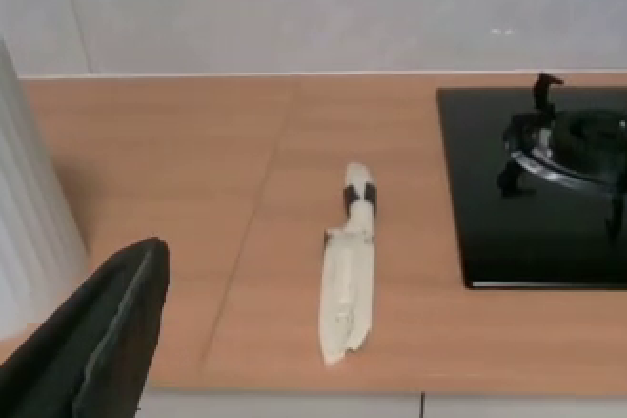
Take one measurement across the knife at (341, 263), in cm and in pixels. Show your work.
Actual size: about 4.3 cm
Opposite edges: (322, 263), (374, 265)
Apparent size = sqrt((374 - 322)^2 + (265 - 263)^2) = 52 px
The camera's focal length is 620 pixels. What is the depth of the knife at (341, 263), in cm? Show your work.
Distance from the camera = focal length * actual size / apparent size = 620 * 4.3 / 52 = 51.3 cm
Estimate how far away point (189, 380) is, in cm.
44.0
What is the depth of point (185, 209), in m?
0.60
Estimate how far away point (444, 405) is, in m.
0.46
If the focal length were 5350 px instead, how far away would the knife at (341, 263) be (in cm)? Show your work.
Distance from the camera = focal length * actual size / apparent size = 5350 * 4.3 / 52 = 442.4 cm
